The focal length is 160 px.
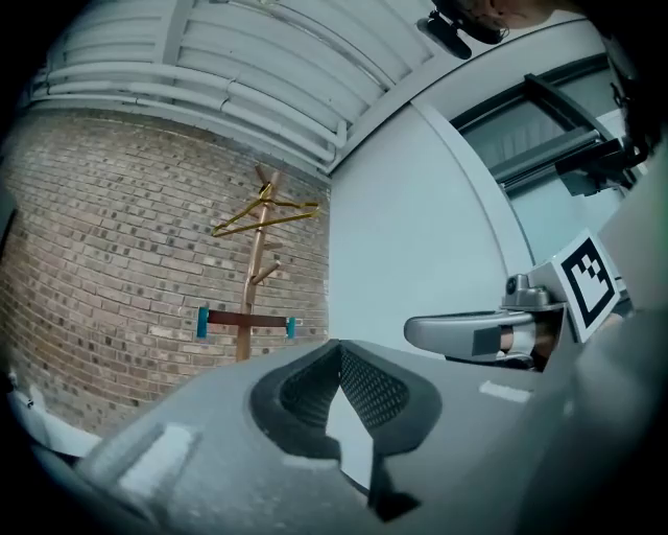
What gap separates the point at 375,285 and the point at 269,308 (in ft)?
2.043

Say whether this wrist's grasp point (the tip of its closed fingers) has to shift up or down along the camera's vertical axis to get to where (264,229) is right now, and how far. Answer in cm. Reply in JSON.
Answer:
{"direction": "up", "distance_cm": 16.1}

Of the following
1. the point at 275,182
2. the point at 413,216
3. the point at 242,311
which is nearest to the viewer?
the point at 242,311

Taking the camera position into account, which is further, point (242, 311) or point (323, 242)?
point (323, 242)

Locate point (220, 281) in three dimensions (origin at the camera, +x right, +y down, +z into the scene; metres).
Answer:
(-0.624, 0.085, 0.739)

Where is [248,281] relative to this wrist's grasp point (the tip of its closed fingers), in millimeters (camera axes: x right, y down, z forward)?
(-232, -13, 264)

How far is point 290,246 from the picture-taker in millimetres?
1064

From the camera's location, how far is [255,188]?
98.4 centimetres

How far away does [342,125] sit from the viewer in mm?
1133

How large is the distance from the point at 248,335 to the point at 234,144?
139.8cm

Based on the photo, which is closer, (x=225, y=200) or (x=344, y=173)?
(x=225, y=200)

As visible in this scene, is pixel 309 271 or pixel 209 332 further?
pixel 309 271

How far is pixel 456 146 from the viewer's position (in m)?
0.552

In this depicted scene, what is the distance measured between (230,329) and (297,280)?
50.6 cm

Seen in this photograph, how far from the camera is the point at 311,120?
0.863 m

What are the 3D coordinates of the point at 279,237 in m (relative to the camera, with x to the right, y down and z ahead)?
(-0.386, -0.192, 1.024)

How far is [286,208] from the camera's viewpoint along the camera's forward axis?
1.114 metres

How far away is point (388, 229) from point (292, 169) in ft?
3.361

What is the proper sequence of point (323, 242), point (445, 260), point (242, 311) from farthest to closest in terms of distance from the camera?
1. point (323, 242)
2. point (445, 260)
3. point (242, 311)

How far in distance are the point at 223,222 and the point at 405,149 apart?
3.990 ft

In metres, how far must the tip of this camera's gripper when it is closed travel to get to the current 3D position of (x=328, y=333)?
1.052

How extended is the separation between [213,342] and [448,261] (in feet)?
3.797

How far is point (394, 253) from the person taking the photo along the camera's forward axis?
0.782 m

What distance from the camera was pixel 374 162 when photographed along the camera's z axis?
1.049 meters

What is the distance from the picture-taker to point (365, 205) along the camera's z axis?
1.031 meters

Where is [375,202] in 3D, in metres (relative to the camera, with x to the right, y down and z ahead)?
(0.254, -0.416, 0.966)

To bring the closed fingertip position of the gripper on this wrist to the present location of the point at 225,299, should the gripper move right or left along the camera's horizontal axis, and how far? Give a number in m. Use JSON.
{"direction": "left", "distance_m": 0.599}
